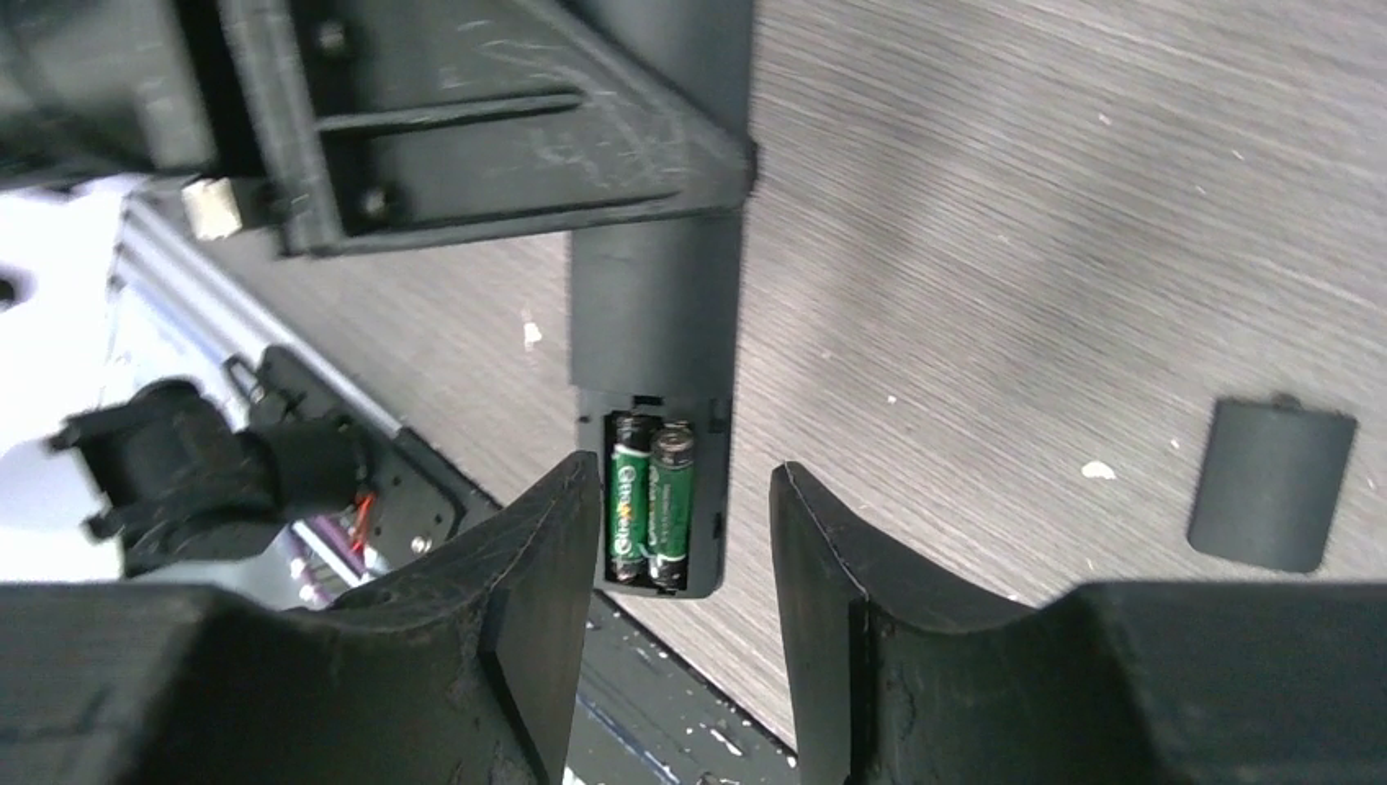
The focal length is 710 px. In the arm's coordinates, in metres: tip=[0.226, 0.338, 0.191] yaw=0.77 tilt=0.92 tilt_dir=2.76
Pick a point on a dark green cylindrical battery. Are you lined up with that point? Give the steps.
Dark green cylindrical battery: at (671, 450)
Spot straight below the gripper: (722, 462)
Error right in the picture ≈ -0.009 m
Error up in the picture ≈ 0.003 m
Picture right, in the arm's axes = (cos(yaw), sin(yaw)) = (cos(0.77), sin(0.77)) = (0.718, 0.696)
Picture up, in the arm's axes = (-sin(yaw), cos(yaw)) = (-0.696, 0.718)
Move = error right × picture right + error up × picture up = -0.009 × (0.718, 0.696) + 0.003 × (-0.696, 0.718) = (-0.009, -0.004) m
Goal = tip + move = (0.226, 0.338) + (-0.009, -0.004) = (0.217, 0.334) m
Distance to move = √((-0.009)² + (-0.004)²) = 0.010 m
Lined up (within 0.02 m)? 0.010 < 0.02, so yes
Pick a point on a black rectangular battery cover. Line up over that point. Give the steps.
Black rectangular battery cover: at (1278, 448)
Spot straight below the gripper: (722, 462)
Error right in the picture ≈ 0.137 m
Error up in the picture ≈ -0.007 m
Picture right, in the arm's axes = (cos(yaw), sin(yaw)) = (cos(0.77), sin(0.77)) = (0.718, 0.696)
Picture up, in the arm's axes = (-sin(yaw), cos(yaw)) = (-0.696, 0.718)
Move = error right × picture right + error up × picture up = 0.137 × (0.718, 0.696) + (-0.007) × (-0.696, 0.718) = (0.103, 0.090) m
Goal = tip + move = (0.226, 0.338) + (0.103, 0.090) = (0.329, 0.428) m
Distance to move = √(0.103² + 0.090²) = 0.137 m
Already lined up (within 0.02 m)? 0.137 ≥ 0.02, so no
